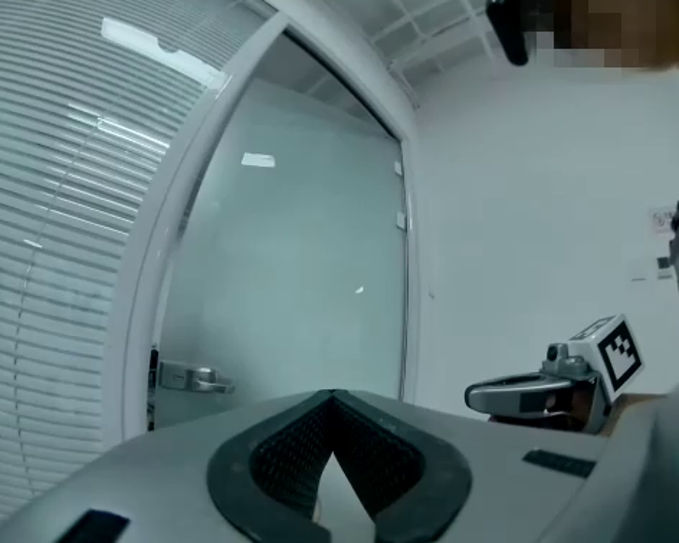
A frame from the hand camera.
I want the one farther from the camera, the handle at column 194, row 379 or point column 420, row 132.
point column 420, row 132

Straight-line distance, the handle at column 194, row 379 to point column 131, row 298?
about 7.7 in

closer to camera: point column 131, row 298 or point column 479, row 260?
point column 131, row 298

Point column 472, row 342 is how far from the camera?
about 36.5 in

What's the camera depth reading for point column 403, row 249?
about 41.8 in

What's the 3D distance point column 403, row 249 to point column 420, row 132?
about 45.5 in

